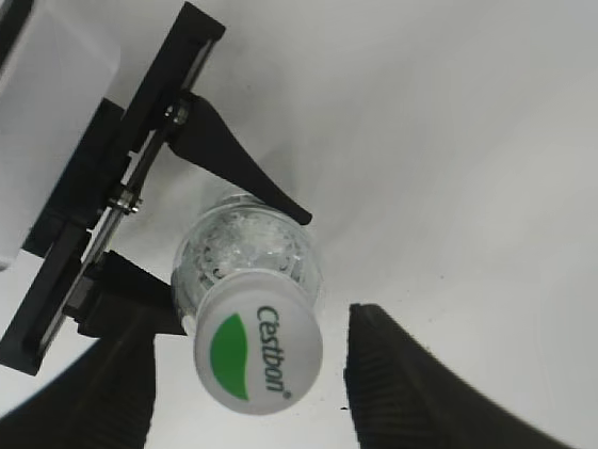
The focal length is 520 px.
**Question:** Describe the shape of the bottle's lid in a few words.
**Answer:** Round, like a disc

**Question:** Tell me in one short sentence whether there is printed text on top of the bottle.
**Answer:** Yes, there is printed text on top of the bottle.

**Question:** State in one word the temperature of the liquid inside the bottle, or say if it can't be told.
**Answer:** Unknown

**Question:** side-to-side offset of the cap located at (258, 351) from fingertips
Report lengths in centimeters.
**Answer:** 0.1 cm right, more or less.

